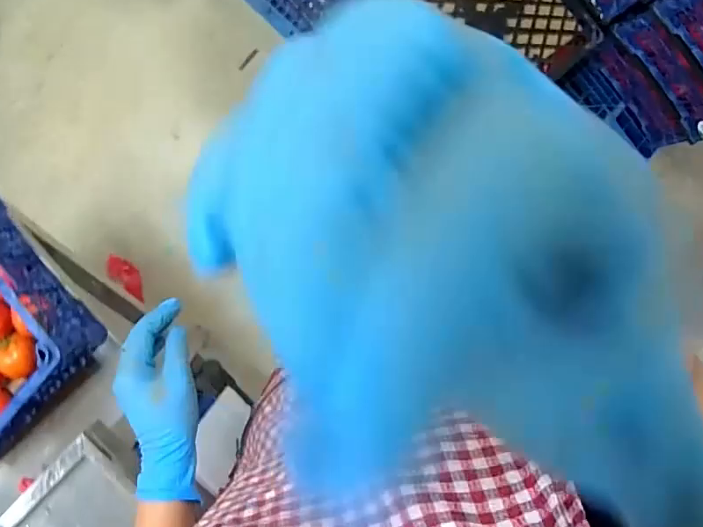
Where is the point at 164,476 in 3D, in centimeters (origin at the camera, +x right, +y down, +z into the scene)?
(-14.3, 16.4, 37.6)

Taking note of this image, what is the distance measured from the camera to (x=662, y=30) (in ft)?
3.04

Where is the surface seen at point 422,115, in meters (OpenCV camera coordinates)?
(0.148, -0.304, 1.082)

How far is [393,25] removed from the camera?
40.86 inches

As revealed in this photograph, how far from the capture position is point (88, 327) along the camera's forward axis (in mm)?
715

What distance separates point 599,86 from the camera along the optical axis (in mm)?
1223

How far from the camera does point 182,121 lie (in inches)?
53.15

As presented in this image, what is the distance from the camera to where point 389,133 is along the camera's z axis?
1119mm

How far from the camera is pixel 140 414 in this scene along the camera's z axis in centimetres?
39.1

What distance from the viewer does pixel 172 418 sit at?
0.38 meters

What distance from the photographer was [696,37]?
0.85m

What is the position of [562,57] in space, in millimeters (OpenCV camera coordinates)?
(458, -445, 1046)
